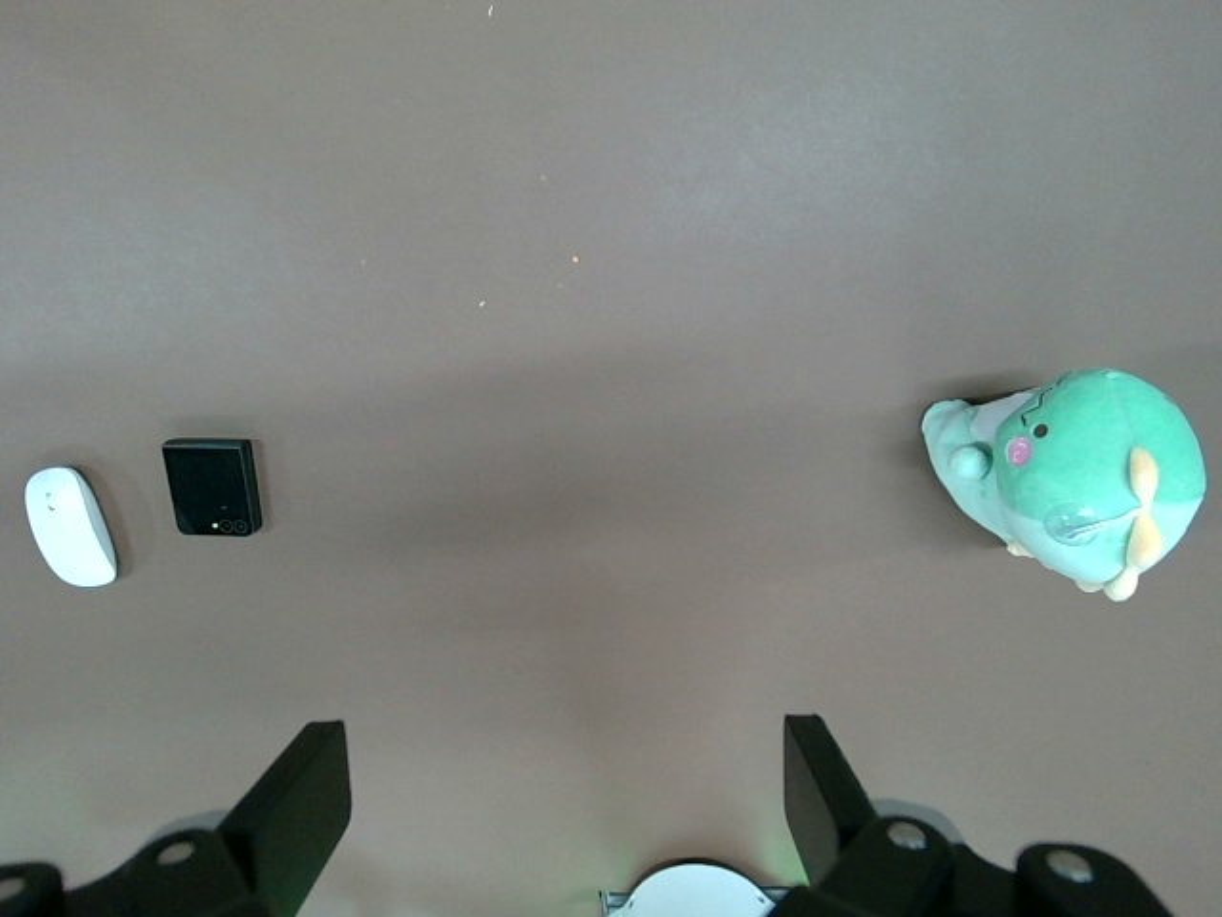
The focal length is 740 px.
If you removed whichever of the small black phone at (212, 486) or the green plush dinosaur at (1068, 474) is further right in the image, which would remain?
the small black phone
If the white oval mouse at (73, 526) and the green plush dinosaur at (1068, 474) exchange spots in this image, where does the green plush dinosaur at (1068, 474) sit relative to the white oval mouse at (73, 526), left or right?
left
